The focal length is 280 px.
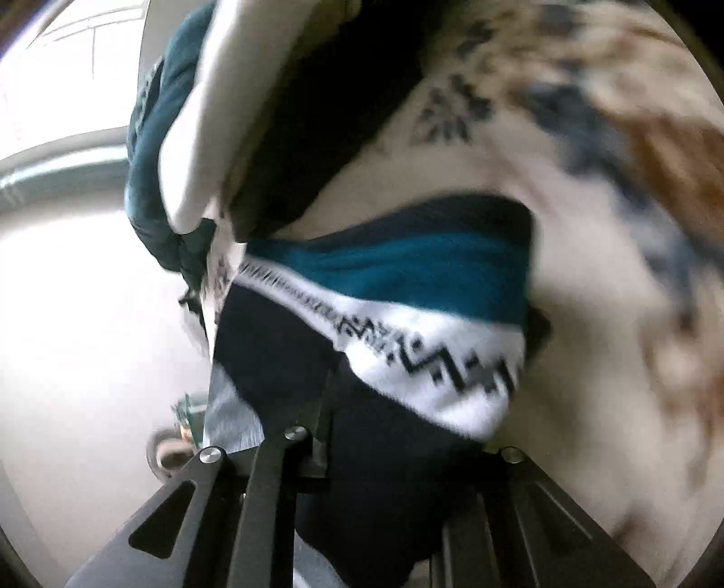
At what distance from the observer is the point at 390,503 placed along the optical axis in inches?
2.65

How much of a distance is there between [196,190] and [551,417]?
11.18 inches

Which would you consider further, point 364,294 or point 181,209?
point 181,209

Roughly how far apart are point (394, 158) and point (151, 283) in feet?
7.128

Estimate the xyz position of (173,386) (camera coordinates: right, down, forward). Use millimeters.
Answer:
(-1354, 577, 1659)

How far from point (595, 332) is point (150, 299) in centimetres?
226.2

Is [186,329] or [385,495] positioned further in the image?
[186,329]

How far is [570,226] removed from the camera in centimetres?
8.7

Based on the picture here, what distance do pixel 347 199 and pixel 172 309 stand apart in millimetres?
2085

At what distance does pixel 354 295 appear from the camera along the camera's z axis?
0.147 metres

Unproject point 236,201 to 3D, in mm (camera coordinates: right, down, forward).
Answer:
(-115, -102, 234)

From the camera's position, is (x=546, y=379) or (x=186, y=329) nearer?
(x=546, y=379)

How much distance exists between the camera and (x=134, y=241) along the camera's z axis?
1.581 m

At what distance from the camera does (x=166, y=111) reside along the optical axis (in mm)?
281

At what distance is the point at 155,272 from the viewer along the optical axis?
1.693 metres

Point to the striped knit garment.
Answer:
(385,326)

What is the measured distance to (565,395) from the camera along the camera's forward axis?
0.095m

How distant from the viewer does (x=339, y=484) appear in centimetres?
7.3
